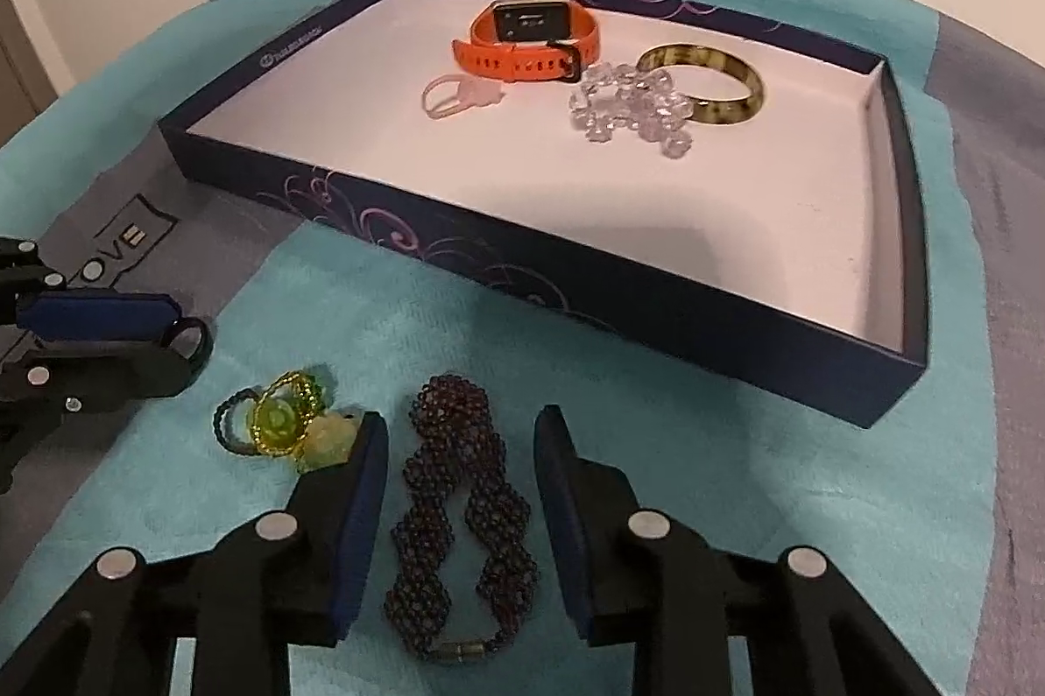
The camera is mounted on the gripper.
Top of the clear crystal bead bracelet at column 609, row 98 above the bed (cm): 1.7
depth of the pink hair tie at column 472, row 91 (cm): 23.3
